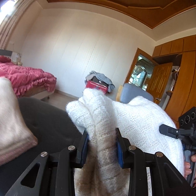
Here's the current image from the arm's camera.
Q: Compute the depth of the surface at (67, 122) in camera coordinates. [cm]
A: 41 centimeters
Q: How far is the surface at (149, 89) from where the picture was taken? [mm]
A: 2606 millimeters
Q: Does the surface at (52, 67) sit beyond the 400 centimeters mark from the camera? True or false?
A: False
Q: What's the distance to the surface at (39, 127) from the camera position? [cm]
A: 29 centimeters
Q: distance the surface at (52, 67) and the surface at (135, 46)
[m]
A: 2.58 meters
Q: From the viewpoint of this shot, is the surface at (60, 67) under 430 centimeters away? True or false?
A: True
